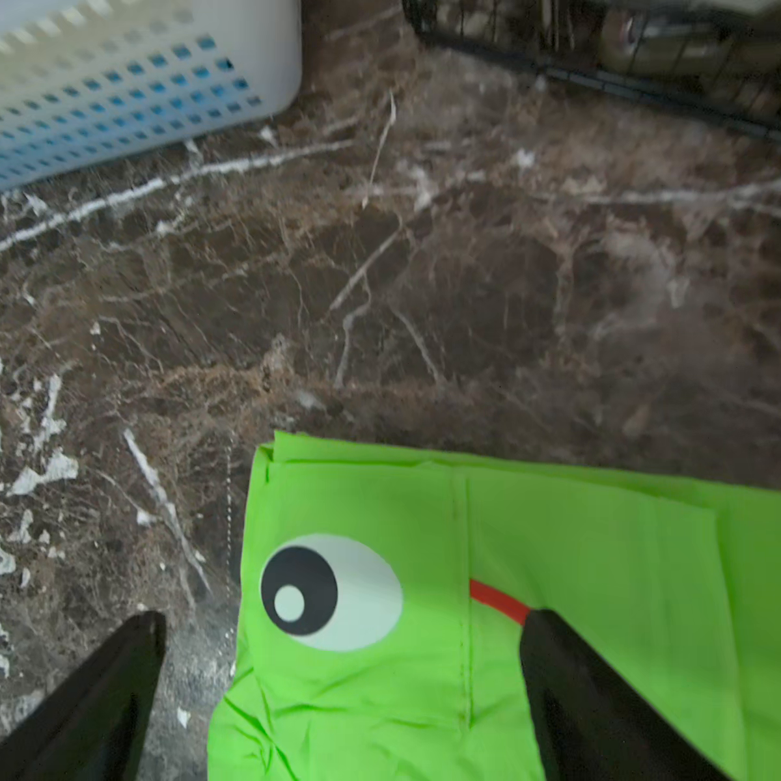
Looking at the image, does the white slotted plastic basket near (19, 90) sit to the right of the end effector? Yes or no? No.
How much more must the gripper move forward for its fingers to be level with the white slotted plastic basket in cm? 14 cm.
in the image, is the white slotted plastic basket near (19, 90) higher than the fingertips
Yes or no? Yes.
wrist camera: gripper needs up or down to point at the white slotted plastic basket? Up.
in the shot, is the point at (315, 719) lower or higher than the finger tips Lower.
